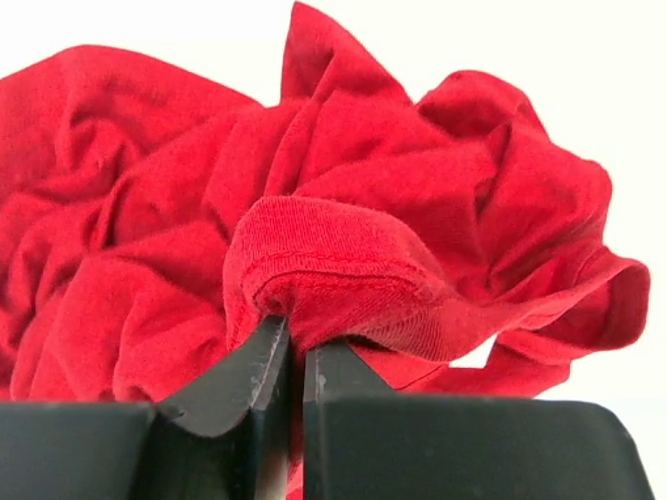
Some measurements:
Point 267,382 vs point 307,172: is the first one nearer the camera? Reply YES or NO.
YES

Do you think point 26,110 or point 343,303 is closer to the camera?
Point 343,303

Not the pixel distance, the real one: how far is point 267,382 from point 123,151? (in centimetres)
Approx. 20.9 cm

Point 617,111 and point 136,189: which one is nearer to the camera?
Point 136,189

